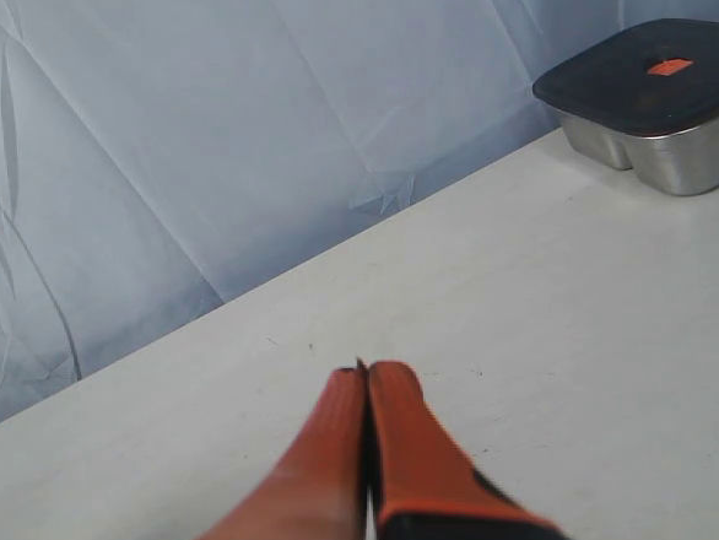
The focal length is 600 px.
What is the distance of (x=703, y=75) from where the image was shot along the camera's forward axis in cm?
48.1

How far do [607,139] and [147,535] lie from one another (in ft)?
1.635

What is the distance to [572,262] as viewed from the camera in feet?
1.601

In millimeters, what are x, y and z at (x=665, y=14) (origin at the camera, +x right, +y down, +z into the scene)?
(365, -305, 715)

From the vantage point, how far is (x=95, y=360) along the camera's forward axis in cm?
81.1

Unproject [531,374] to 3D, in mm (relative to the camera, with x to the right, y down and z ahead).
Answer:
(116, 71, 410)

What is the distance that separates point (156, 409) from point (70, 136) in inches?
12.75

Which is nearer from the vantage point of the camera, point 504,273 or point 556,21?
point 504,273

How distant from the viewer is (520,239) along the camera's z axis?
54.9cm

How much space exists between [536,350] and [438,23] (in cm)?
42.5

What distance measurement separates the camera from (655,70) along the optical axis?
0.533 m

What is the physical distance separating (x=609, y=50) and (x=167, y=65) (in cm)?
47.2

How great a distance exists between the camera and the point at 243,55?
2.202 ft

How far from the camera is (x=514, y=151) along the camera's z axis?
0.765m

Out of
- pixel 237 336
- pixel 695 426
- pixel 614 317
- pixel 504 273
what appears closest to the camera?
pixel 695 426

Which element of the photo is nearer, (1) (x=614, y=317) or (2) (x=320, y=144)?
(1) (x=614, y=317)

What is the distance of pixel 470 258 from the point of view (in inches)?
22.17

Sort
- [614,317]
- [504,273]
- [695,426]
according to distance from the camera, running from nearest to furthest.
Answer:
[695,426]
[614,317]
[504,273]

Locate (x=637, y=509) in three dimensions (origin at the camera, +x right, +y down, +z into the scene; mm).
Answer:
(138, 119, 305)

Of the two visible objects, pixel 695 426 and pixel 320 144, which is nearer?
pixel 695 426

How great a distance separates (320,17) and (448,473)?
0.666 m

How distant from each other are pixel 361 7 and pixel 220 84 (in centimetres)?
17.9

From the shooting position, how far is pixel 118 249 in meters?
0.752
